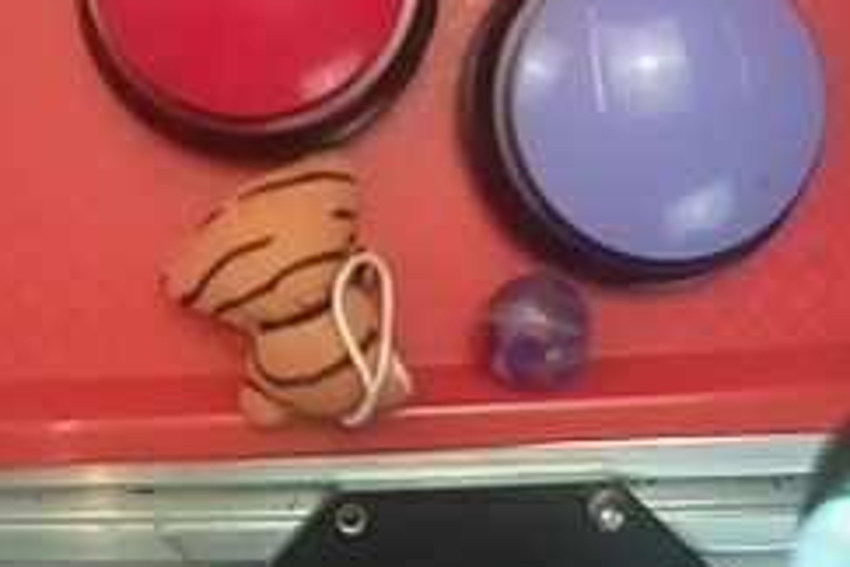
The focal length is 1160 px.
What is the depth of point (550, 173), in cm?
26.6
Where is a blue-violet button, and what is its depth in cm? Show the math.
Location: (648, 103)
Edges: (493, 12), (799, 196)
Apparent size = √((799 - 493)² + (196 - 12)²) = 357 px
True size ≈ 8.4 cm
Distance = focal length · true size / apparent size = 1160 · 8.4 / 357 = 27.3 cm
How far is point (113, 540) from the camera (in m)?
0.291
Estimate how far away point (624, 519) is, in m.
0.276
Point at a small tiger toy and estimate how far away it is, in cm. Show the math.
Location: (285, 285)
Edges: (245, 189), (331, 422)
Apparent size = √((331 - 245)² + (422 - 189)²) = 248 px
True size ≈ 5.7 cm
Distance = focal length · true size / apparent size = 1160 · 5.7 / 248 = 26.7 cm
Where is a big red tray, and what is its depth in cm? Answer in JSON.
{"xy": [15, 341], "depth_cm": 28.9}
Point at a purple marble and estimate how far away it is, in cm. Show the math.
Location: (533, 327)
Edges: (536, 274), (536, 390)
Apparent size = 390 - 274 = 116 px
True size ≈ 2.8 cm
Distance = focal length · true size / apparent size = 1160 · 2.8 / 116 = 28.0 cm
